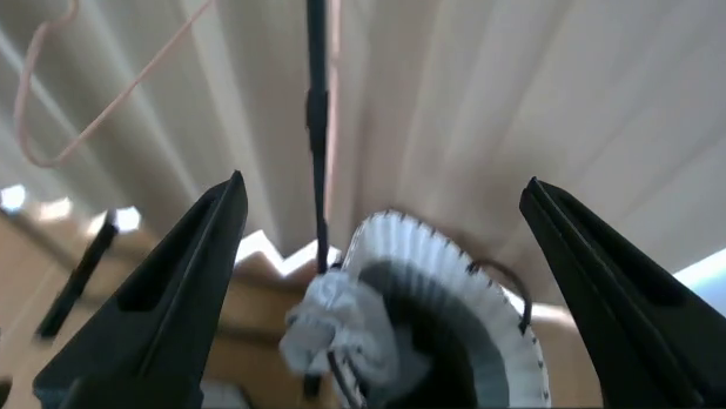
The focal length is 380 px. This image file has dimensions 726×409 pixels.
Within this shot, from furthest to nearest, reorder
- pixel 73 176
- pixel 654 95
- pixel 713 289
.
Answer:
pixel 73 176 → pixel 713 289 → pixel 654 95

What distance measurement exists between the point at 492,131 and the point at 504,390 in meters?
0.518

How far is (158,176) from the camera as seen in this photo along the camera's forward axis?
3.123 feet

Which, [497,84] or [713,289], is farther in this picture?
[713,289]

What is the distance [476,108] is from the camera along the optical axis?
596 millimetres

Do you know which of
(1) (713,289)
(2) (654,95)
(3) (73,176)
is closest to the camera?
(2) (654,95)

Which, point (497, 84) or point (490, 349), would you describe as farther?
point (490, 349)

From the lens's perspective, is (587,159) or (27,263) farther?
(27,263)

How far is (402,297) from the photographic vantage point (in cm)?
101.8

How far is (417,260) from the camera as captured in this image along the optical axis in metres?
0.882

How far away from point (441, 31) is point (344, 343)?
0.475 metres

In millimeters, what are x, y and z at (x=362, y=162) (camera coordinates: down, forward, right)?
(-85, 775, 0)

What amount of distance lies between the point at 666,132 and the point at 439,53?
38.0 cm

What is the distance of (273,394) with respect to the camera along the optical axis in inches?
39.77

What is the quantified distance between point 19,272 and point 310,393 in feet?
3.183

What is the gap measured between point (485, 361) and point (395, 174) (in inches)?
18.41

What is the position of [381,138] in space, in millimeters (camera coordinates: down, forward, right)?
(-123, 704, 35)

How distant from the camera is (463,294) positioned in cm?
83.1

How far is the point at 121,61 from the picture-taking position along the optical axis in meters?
0.609

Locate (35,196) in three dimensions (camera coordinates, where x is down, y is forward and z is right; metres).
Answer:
(-0.023, 1.143, -1.006)

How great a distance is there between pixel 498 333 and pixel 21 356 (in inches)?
49.19

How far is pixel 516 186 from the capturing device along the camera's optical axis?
2.429ft

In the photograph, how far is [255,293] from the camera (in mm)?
1155
